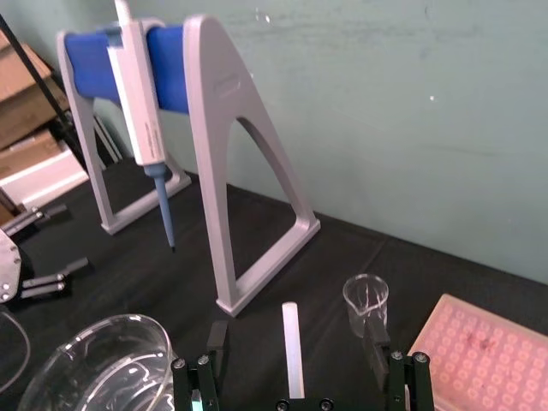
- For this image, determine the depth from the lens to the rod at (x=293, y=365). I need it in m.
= 0.160
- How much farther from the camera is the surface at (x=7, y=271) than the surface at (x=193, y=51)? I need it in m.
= 0.057
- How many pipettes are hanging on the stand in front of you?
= One
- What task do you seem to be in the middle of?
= I seem to be doing a lab task at a bench set up for handling liquids.
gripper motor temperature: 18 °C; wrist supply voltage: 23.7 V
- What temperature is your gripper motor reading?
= 18 °C
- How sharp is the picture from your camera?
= Slightly soft and a bit grainy
